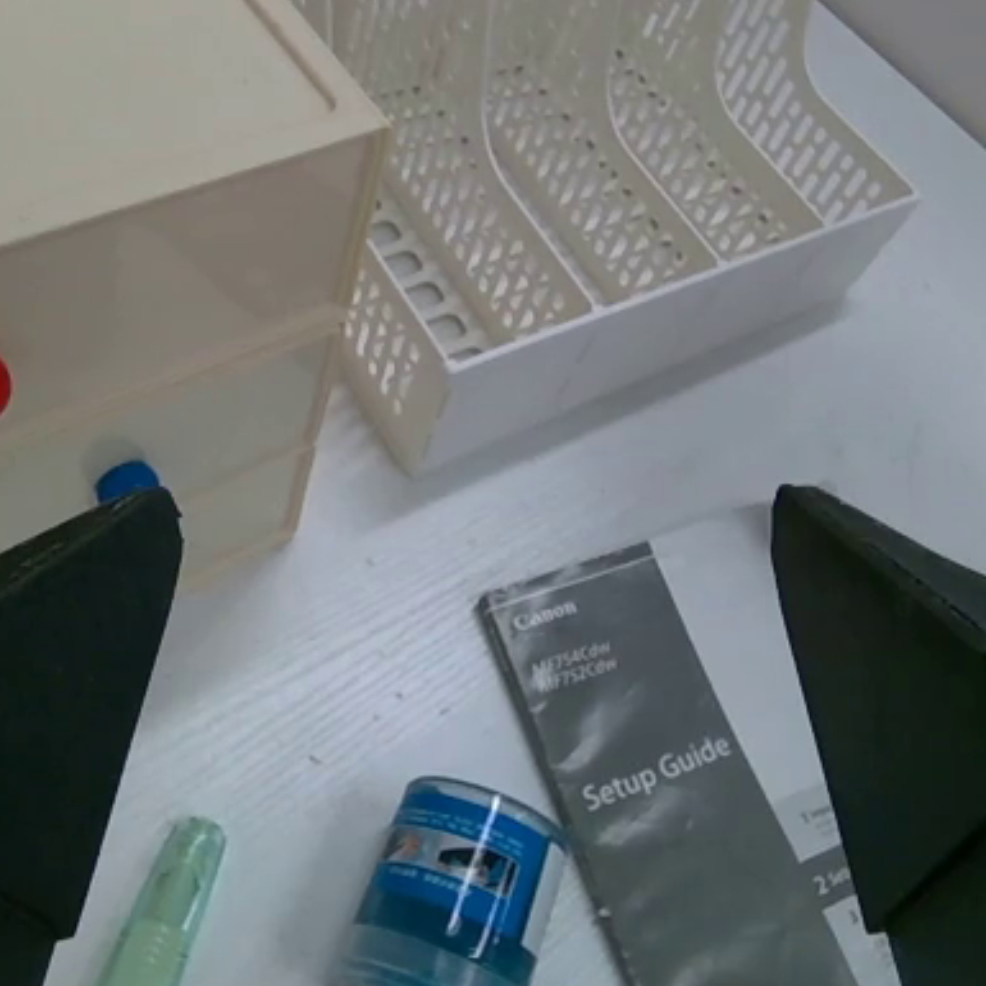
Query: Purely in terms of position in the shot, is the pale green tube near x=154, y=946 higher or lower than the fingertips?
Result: Lower.
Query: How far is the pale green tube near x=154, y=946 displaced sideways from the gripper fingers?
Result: Left: 11.4 centimeters.
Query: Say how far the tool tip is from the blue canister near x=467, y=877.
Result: 23.0 centimeters.
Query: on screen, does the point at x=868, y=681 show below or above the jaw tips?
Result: Below.
